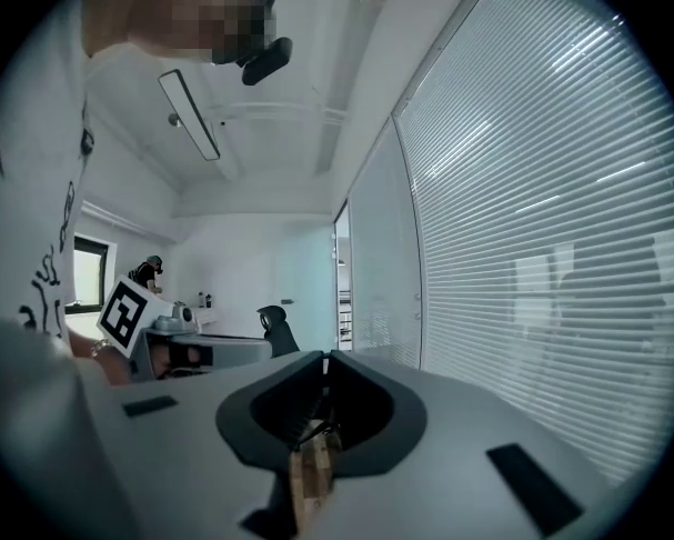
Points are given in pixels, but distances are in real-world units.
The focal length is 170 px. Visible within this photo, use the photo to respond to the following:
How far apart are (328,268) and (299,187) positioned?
165.2cm

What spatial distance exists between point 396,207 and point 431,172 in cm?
34.0

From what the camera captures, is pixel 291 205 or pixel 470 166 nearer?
pixel 470 166

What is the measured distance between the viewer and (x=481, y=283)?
1.591ft

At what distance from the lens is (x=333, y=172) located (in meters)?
2.685

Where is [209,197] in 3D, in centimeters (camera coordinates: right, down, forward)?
(-242.4, -139.3, 254.9)

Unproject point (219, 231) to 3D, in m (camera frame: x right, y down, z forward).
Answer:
(-2.067, -0.678, 2.523)

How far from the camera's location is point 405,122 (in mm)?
806

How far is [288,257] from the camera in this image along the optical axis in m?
2.712

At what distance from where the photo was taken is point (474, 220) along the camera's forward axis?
0.501 metres

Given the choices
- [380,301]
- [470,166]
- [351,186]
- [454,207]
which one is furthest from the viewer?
[351,186]

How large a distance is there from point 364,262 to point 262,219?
6.929 feet

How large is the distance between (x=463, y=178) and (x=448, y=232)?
0.234 metres

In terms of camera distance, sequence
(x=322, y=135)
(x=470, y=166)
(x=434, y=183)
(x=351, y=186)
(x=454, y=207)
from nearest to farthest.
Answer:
1. (x=470, y=166)
2. (x=454, y=207)
3. (x=434, y=183)
4. (x=351, y=186)
5. (x=322, y=135)

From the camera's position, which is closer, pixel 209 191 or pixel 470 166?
pixel 470 166

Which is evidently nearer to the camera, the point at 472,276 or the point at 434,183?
the point at 472,276

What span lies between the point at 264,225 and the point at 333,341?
2.333m

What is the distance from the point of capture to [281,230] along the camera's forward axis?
2.752 m

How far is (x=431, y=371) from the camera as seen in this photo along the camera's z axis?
0.683m

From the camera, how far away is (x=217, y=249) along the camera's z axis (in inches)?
97.50

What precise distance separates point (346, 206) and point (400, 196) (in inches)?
53.73

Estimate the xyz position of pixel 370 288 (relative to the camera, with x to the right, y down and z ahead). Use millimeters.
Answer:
(290, 159, 1426)

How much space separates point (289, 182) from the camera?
2912mm
